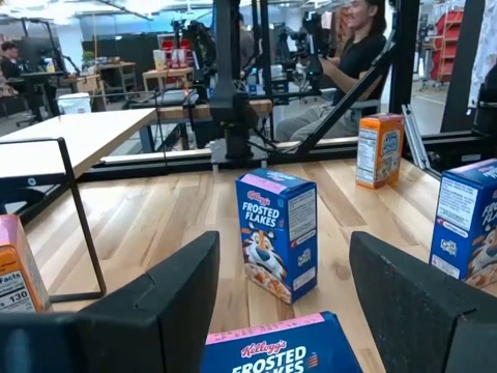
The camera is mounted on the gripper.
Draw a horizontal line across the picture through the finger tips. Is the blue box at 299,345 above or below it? below
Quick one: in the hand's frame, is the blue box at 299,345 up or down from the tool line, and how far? down by 5.2 centimeters
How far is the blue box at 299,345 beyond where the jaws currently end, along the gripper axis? ~1.0 centimeters
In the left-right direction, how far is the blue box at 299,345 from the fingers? right by 0.6 centimeters
